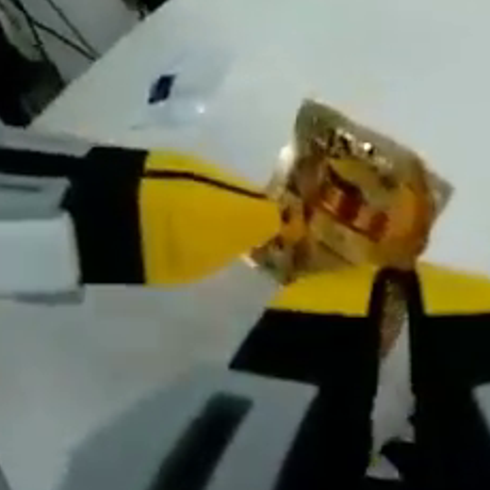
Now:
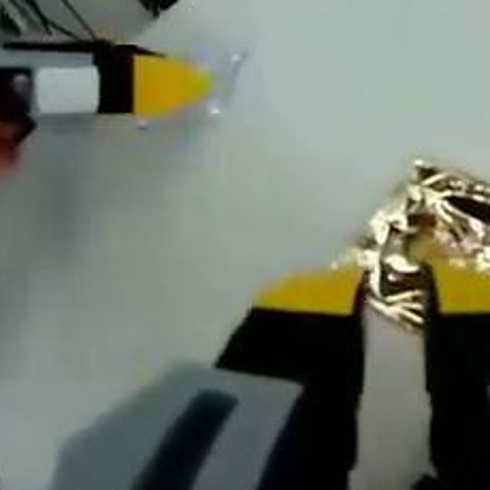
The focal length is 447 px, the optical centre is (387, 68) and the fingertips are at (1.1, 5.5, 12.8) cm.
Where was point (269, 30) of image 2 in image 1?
[251, 36]
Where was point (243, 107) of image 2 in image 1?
[230, 107]
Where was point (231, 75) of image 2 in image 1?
[216, 79]
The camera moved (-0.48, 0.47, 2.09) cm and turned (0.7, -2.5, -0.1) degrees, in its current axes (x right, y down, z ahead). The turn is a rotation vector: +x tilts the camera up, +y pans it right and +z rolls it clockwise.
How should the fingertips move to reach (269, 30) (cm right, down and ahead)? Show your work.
Match in image 1: (251, 36)
Lens distortion: too large to triangulate
Estimated depth ≈ 28.2 cm
Right of the camera ≈ -7.6 cm
Down from the camera ≈ -2.4 cm
Offset = (right, down, depth) - fingertips = (-7.6, -2.4, 28.2) - (1.1, 5.5, 12.8) = (-8.7, -7.9, 15.4) cm
Is that point where the fingertips would close? no
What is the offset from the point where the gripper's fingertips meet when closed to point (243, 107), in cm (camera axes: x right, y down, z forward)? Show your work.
Match in image 1: (230, 107)
Lens distortion: small
Corrected for the turn = (230, 107) rotated by (-0.7, 2.5, 0.1) degrees = (251, 112)
Shift in x = 251 - 243 = 8 px, too small to triangulate
Estimated depth ≈ 23.5 cm
Right of the camera ≈ -7.8 cm
Down from the camera ≈ 2.1 cm
Offset = (right, down, depth) - fingertips = (-7.8, 2.1, 23.5) - (1.1, 5.5, 12.8) = (-8.9, -3.4, 10.7) cm
Is that point where the fingertips would close? no
